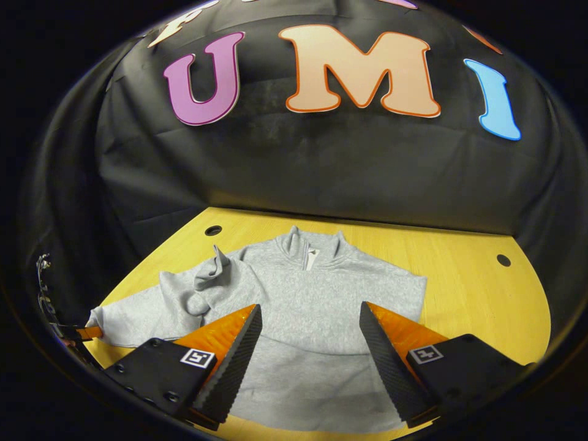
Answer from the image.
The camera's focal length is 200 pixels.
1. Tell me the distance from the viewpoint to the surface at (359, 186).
~46.7 cm.
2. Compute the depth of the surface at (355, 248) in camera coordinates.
~40.9 cm.
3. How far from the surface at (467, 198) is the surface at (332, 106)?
~44.4 cm.
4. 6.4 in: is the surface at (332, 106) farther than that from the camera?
Yes.
